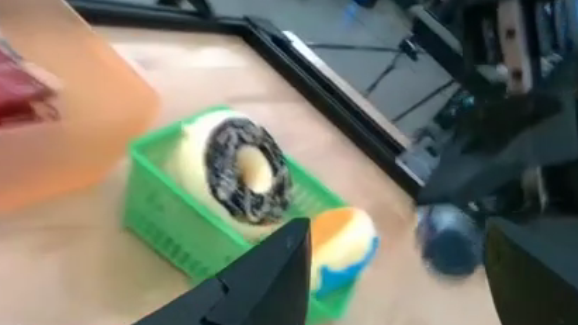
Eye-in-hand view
the donut at (246,168) lateral side relative to the gripper: left
the donut at (246,168) depth along approach from the fingertips (cm): 16
